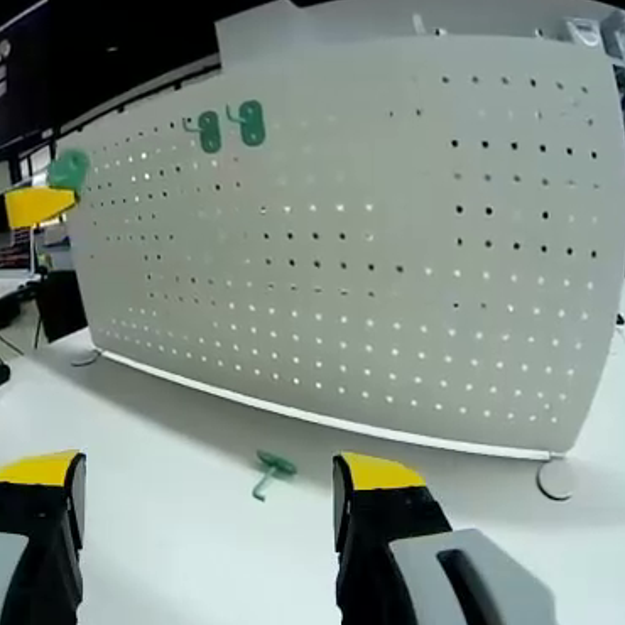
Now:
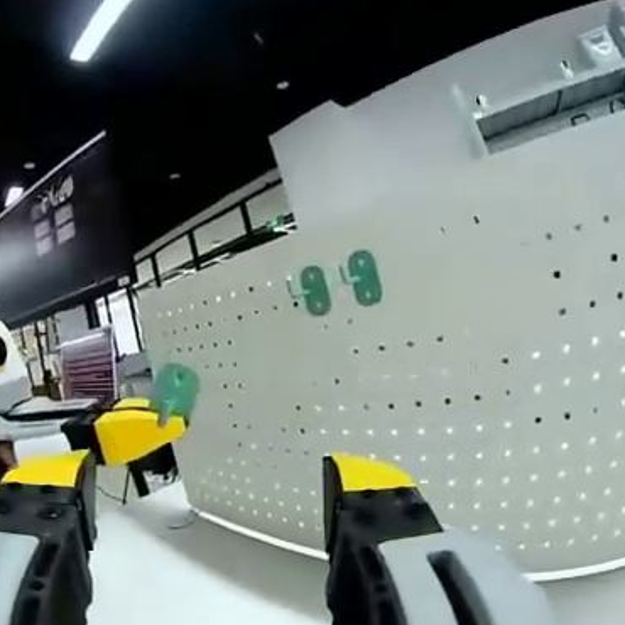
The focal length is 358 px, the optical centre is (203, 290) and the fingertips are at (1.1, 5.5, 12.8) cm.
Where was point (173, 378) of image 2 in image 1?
[69, 162]
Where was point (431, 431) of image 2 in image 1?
[319, 292]
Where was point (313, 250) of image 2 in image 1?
[211, 99]
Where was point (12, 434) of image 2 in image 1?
out of view
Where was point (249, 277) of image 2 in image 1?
[154, 120]
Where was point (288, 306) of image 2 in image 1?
[185, 145]
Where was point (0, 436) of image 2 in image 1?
out of view
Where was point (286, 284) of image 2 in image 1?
[185, 126]
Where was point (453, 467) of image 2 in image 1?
[342, 328]
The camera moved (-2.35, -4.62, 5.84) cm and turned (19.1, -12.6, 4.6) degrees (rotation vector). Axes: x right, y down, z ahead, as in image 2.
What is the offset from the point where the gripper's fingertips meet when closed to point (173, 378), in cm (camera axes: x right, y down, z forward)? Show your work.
In image 1: (69, 162)
Lens distortion: too large to triangulate
Depth by eye: about 20.0 cm
Right of the camera: about -1.7 cm
Down from the camera: about 5.1 cm
From the fingertips = (right, down, depth) - fingertips = (-1.7, 5.1, 20.0) - (1.1, 5.5, 12.8) = (-2.8, -0.4, 7.2) cm
Would closing now pinch that exact spot? no
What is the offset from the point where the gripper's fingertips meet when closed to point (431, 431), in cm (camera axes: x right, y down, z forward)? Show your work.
In image 1: (319, 292)
Lens distortion: too large to triangulate
Depth by eye: about 23.2 cm
Right of the camera: about 18.6 cm
Down from the camera: about 11.5 cm
From the fingertips = (right, down, depth) - fingertips = (18.6, 11.5, 23.2) - (1.1, 5.5, 12.8) = (17.5, 6.0, 10.4) cm
Would closing now pinch that exact spot? no
